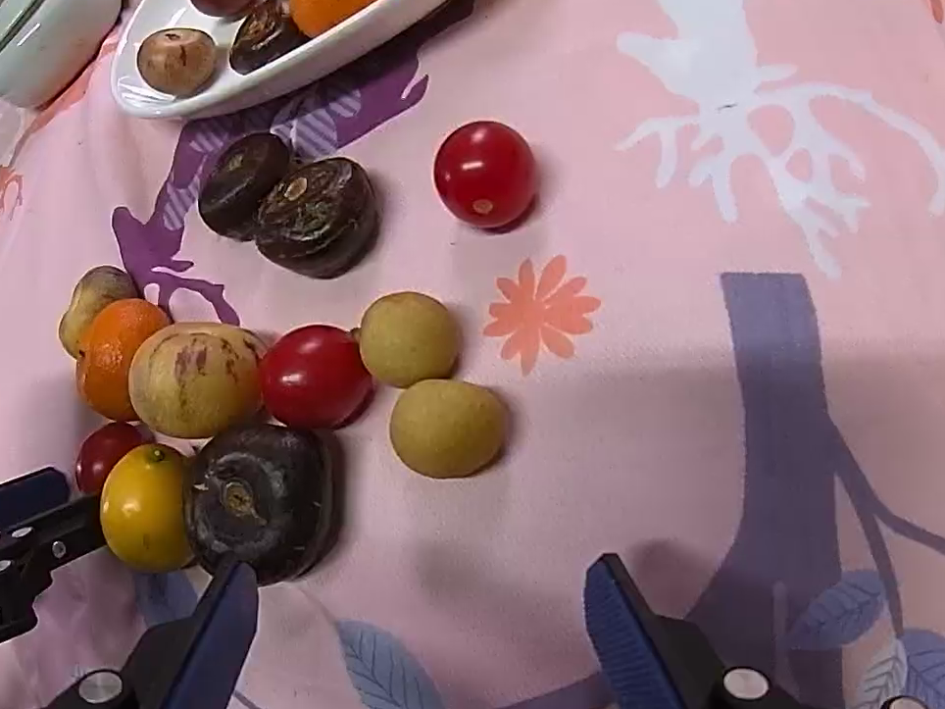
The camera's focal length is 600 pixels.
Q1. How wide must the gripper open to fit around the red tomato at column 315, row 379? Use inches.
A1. About 1.2 in

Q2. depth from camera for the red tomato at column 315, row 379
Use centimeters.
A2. About 16.3 cm

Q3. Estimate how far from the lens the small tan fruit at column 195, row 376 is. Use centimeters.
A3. About 15.9 cm

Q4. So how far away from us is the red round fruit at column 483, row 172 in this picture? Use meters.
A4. About 0.157 m

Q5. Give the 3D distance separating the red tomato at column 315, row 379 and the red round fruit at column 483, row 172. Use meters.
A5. About 0.074 m

